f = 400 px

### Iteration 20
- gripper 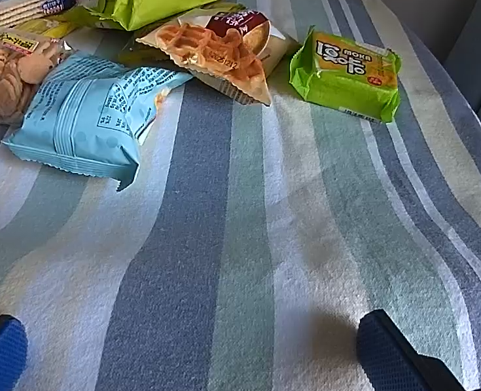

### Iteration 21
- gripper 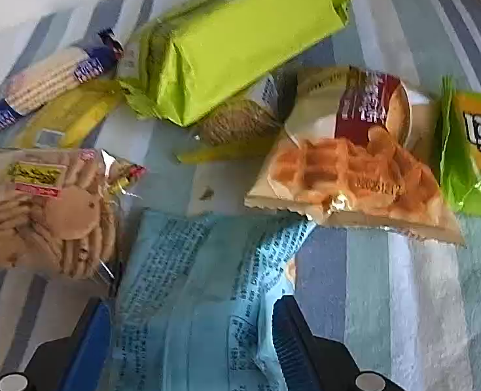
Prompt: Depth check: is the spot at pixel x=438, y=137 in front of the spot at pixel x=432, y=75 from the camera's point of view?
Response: yes

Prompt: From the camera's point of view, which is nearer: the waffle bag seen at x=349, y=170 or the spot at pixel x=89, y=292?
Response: The waffle bag seen at x=349, y=170 is closest.

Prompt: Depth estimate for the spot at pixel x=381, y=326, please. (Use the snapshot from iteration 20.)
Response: 0.098m or so.

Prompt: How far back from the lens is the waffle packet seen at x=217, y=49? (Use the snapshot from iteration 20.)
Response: Roughly 0.219m.

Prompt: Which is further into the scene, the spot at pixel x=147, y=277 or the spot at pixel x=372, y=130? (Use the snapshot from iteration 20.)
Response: I think the spot at pixel x=372, y=130.

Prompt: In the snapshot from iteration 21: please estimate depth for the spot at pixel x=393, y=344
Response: Around 0.132m.

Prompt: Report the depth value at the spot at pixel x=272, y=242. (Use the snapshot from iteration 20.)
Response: I'd say 0.154m.

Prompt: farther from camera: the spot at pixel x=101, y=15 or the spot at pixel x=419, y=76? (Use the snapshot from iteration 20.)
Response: Looks like the spot at pixel x=419, y=76.

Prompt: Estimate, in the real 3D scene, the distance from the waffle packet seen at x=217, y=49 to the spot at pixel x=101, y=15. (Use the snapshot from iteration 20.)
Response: I get 0.079m.

